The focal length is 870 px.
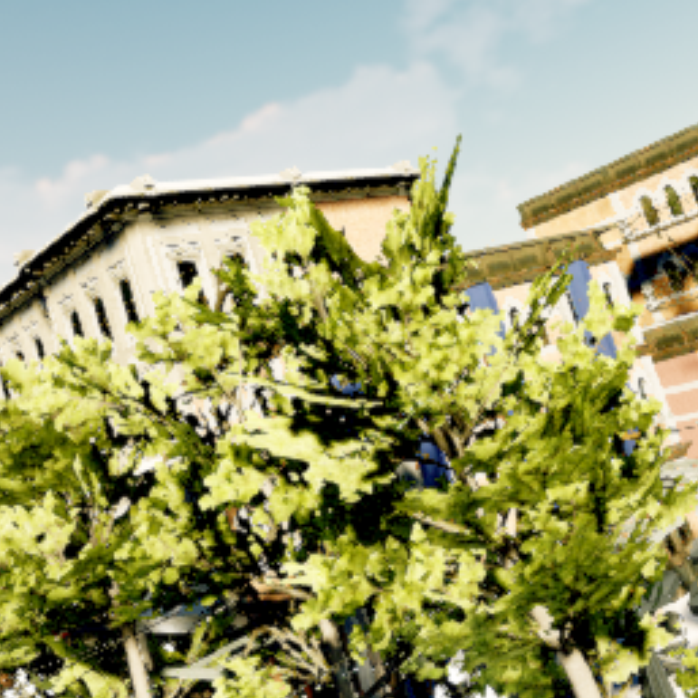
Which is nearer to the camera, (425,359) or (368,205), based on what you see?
(425,359)

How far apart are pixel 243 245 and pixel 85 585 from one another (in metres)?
10.7

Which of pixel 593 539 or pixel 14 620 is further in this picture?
pixel 14 620

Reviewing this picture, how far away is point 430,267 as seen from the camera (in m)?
8.54

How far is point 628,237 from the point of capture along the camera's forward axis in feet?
101

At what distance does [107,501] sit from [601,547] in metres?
11.3

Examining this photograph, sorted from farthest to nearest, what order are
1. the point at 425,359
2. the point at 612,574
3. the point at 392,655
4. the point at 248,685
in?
the point at 392,655, the point at 248,685, the point at 612,574, the point at 425,359

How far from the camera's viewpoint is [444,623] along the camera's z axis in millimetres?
9315

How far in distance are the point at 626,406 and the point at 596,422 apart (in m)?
1.62

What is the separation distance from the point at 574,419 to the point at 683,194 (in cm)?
2271

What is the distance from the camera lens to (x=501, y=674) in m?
11.6

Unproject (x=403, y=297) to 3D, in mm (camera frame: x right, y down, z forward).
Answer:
(573, -561, 8741)

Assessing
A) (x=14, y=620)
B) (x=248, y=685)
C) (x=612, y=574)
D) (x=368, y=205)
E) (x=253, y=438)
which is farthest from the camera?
(x=368, y=205)

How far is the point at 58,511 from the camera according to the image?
17.2 metres

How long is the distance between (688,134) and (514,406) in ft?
69.1

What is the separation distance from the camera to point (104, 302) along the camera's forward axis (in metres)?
24.3

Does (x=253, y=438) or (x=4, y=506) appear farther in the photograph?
(x=4, y=506)

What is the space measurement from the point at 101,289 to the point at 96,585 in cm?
923

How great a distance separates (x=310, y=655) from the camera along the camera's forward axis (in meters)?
15.8

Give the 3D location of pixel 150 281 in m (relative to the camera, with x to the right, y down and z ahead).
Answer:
(-5.05, -1.88, 22.77)

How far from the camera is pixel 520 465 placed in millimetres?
8999

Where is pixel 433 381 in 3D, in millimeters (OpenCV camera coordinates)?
(931, 299, 9376)

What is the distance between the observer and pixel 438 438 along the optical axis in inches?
423
